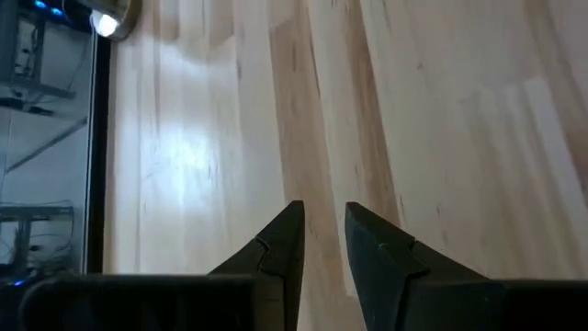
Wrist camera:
Question: How far does the spot at (390, 121) lie from the point of view of this shot? Give it in centimeters. Tell me briefly.
Answer: Approximately 20.0 cm.

Question: How long would a straight line from the spot at (115, 71) to the spot at (185, 251) be? Give it in centimeters. Answer in a sentence.
Answer: I'd say 32.9 cm.

Question: How far away does the spot at (185, 251) sit from the point where this was shot? Give it in centimeters. Tell me briefly.
Answer: 30.7 cm, roughly.

Question: please estimate depth for the spot at (310, 268)
Give it in centimeters. Tell me briefly.
Answer: About 22.0 cm.

Question: Is the spot at (49, 49) nearer to the camera than the spot at (331, 219), or the other way round? Answer in a sentence.
Answer: The closer one is the spot at (331, 219).

